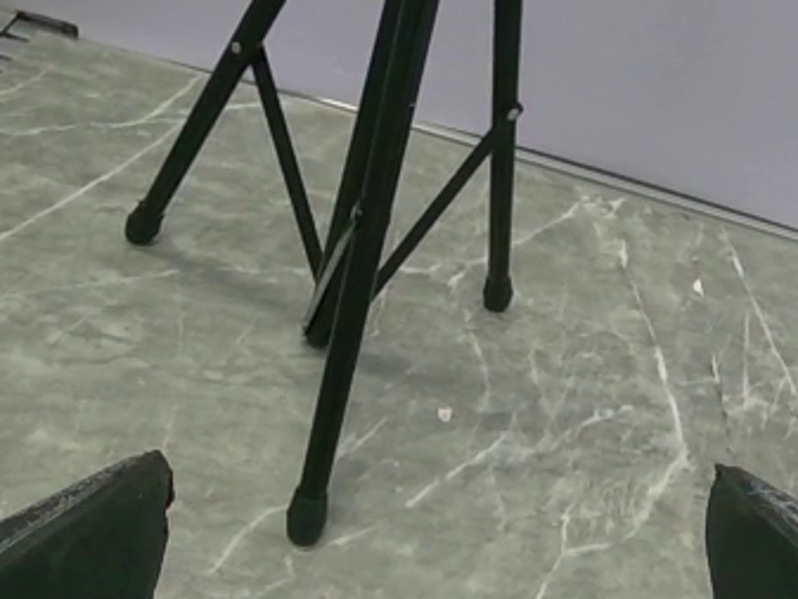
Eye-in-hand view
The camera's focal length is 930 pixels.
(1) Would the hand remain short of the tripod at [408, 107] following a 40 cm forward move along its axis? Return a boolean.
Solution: False
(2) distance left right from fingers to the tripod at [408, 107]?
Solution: It's 2.2 cm left.
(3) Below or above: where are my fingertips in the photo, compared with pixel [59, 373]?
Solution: The fingertips appear below pixel [59, 373] in the photo.
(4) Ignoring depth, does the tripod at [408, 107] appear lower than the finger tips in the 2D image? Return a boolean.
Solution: False.
